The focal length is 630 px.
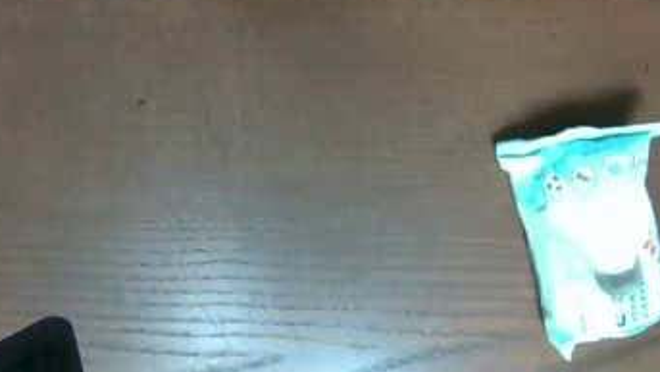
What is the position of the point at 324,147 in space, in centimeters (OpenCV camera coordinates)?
(-0.2, -2.0, 31.4)

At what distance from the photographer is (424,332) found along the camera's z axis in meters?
0.331

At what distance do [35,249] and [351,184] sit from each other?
154 mm

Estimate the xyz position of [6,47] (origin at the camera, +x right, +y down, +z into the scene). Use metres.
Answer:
(-0.150, -0.065, 0.296)

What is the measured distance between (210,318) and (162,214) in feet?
0.187

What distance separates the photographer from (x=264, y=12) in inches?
11.92

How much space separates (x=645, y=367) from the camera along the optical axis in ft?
1.133

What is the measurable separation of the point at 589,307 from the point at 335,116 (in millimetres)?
162

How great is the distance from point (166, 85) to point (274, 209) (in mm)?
79

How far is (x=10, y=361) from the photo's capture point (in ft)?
0.287

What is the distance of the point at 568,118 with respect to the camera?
32.2cm

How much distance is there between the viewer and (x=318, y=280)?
0.323 m

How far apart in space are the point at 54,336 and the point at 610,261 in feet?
0.936

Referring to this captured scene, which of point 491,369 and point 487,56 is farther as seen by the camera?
point 491,369

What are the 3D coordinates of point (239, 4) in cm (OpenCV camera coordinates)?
(-4.4, -8.8, 30.1)

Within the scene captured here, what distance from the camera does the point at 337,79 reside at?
0.310 metres

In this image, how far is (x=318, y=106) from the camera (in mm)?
311

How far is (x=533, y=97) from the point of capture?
1.046ft

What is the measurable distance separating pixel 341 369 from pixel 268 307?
50 mm

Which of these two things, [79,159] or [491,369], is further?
[491,369]

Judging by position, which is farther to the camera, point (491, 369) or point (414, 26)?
point (491, 369)
